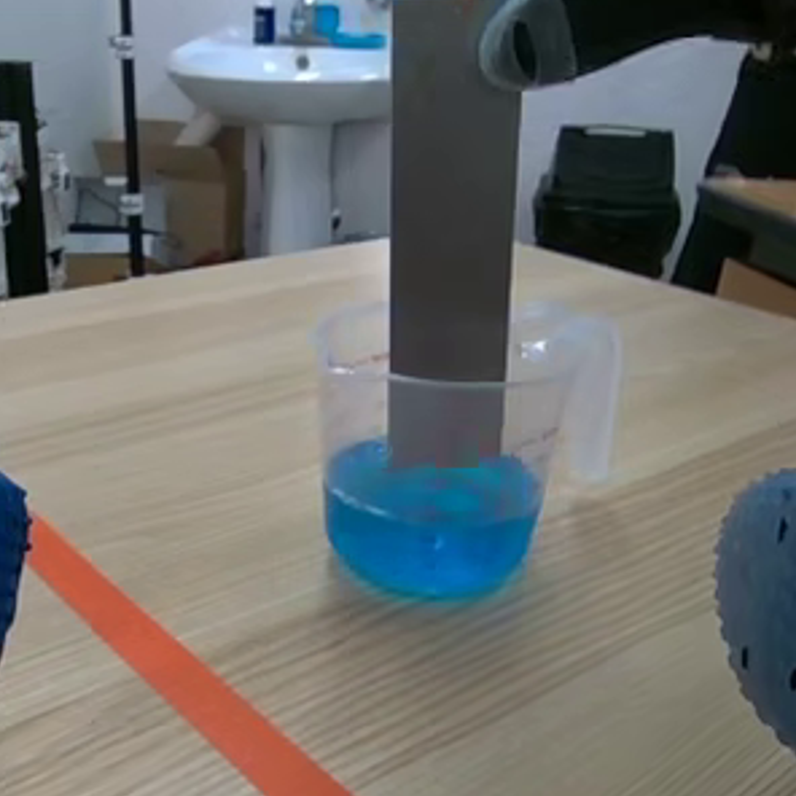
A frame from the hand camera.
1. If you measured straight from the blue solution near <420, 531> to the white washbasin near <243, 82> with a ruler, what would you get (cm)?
231.6
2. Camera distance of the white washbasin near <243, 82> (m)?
2.426
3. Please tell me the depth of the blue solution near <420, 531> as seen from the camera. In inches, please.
14.0
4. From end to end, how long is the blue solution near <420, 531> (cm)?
7.1
